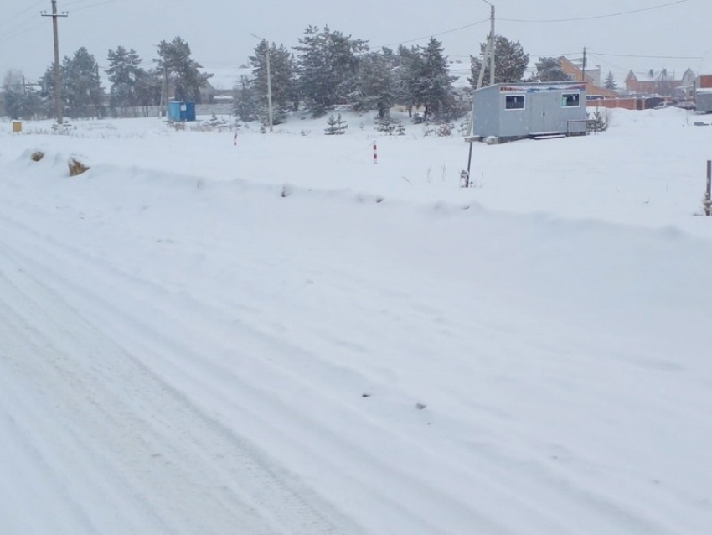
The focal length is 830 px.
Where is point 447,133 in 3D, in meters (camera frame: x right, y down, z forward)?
(5.17, -7.53, 46.72)

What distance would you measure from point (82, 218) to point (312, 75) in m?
59.2

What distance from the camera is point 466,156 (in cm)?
2958

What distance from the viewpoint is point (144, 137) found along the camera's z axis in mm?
40000

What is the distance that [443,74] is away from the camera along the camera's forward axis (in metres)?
62.2

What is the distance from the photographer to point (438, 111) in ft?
210

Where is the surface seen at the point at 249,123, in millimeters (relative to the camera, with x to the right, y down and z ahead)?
(-9419, -12670, 73062)

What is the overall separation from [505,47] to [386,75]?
396 inches

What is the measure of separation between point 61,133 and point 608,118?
30001mm

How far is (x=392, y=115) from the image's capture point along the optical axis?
6975 centimetres

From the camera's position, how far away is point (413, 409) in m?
5.86

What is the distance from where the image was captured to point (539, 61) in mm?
78750

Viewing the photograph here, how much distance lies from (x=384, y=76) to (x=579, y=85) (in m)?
24.9

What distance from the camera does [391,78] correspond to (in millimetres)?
65688

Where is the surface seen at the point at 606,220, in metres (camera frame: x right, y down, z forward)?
(2.82, -0.53, 9.33)

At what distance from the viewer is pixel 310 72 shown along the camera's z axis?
71.9 metres
